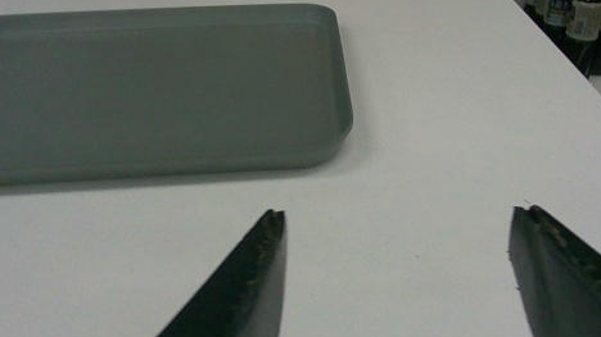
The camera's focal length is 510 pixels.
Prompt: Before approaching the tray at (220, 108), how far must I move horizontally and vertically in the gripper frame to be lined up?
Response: Left by 10.5 cm and down by 11.7 cm.

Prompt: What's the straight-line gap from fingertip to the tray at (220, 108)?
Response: 28.7 cm.

